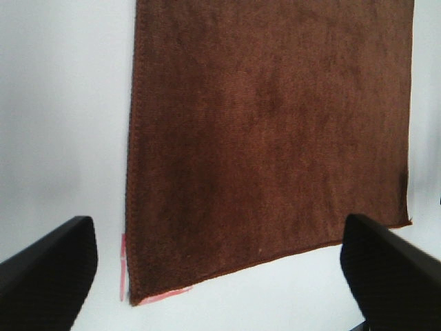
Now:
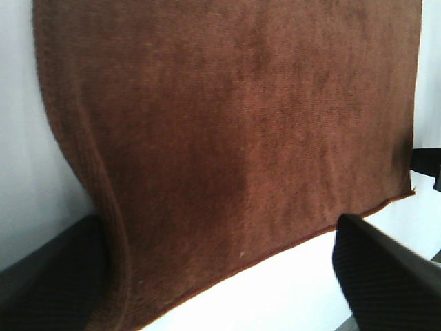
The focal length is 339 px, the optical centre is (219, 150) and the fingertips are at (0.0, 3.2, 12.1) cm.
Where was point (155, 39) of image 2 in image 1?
[203, 89]
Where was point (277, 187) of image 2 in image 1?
[287, 201]
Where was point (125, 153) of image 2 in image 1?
[182, 163]
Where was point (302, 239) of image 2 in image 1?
[309, 248]
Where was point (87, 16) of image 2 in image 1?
[163, 75]
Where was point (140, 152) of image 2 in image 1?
[191, 163]
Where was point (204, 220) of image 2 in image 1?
[232, 219]
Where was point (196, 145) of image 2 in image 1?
[228, 162]
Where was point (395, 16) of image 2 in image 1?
[386, 71]
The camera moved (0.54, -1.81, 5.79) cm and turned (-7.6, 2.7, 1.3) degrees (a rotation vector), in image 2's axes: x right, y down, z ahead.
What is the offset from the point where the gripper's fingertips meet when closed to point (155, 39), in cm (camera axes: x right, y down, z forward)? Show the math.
In image 1: (203, 89)
Lens distortion: small
Without the rotation = (203, 89) rotated by (7.6, -2.7, -1.3) degrees = (184, 41)
Shift in x = 184 - 155 = 29 px
Pixels from centre = 184 - 219 = -35 px
Depth = (focal length * move right - pixels from centre * move ahead) / shift = (339 * 0.54 - (-35) * 5.79) / 29 = (183.06 - (-202.65)) / 29 = 385.71 / 29 = 13.3 cm
Right of the camera = (x - centre x) * depth / focal length = (155 - 219) * 13.3 / 339 = -2.5 cm
Down from the camera = (y - centre y) * depth / focal length = (39 - 150) * 13.3 / 339 = -4.4 cm
Offset = (right, down, depth) - fingertips = (-2.5, -4.4, 13.3) - (0.0, 3.2, 12.1) = (-2.5, -7.6, 1.2) cm
Between the fingers? no
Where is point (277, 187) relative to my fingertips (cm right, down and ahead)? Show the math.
In image 1: (287, 201)
Lens distortion: small
Without the rotation = (287, 201) rotated by (7.6, -2.7, -1.3) degrees = (270, 154)
Shift in y = 154 - 187 = -33 px
Pixels from centre = 154 - 150 = 4 px
Depth = (focal length * move down - pixels from centre * move ahead) / shift = (339 * (-1.81) - 4 * 5.79) / (-33) = (-613.59 - 23.16) / (-33) = -636.75 / (-33) = 19.3 cm
Right of the camera = (x - centre x) * depth / focal length = (277 - 219) * 19.3 / 339 = 3.3 cm
Down from the camera = (y - centre y) * depth / focal length = (187 - 150) * 19.3 / 339 = 2.1 cm
Offset = (right, down, depth) - fingertips = (3.3, 2.1, 19.3) - (0.0, 3.2, 12.1) = (3.3, -1.1, 7.2) cm
Between the fingers? no
